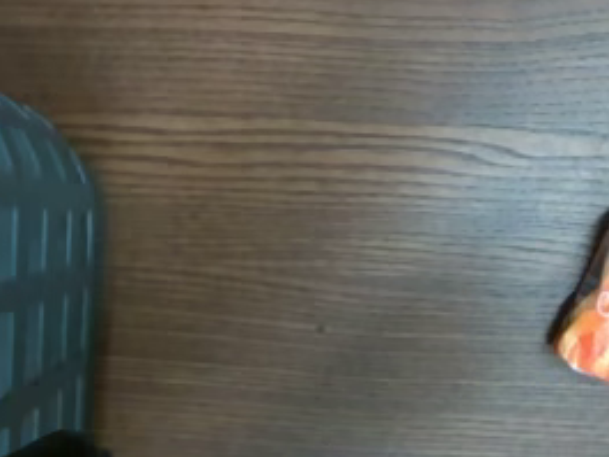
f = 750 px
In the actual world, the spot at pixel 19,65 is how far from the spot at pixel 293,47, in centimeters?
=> 12.8 cm
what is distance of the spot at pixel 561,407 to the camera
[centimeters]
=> 34.1 cm
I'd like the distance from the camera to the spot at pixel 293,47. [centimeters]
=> 35.9 cm
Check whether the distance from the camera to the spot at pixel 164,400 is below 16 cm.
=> Nope
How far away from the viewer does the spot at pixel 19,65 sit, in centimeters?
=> 38.1 cm
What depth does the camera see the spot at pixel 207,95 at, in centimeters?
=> 36.6 cm
